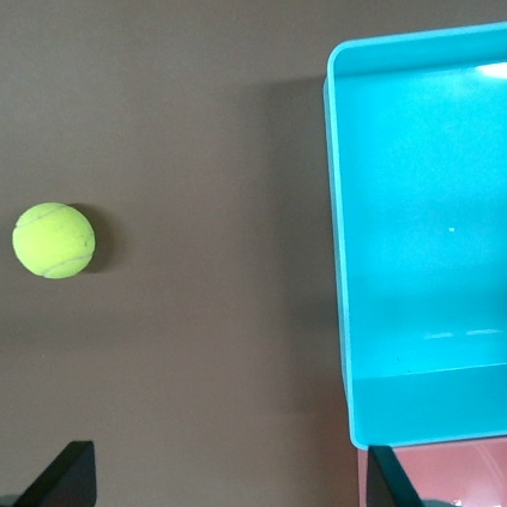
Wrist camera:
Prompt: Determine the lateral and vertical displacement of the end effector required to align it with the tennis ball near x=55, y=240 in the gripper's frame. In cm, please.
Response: Left 16.7 cm, up 7.1 cm.

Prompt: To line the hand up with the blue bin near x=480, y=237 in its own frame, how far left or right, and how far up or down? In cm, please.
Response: Right 22.3 cm, up 7.3 cm.

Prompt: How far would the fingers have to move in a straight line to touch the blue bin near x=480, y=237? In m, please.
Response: 0.378 m.

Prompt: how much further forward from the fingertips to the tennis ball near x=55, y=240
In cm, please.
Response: 24.4 cm.

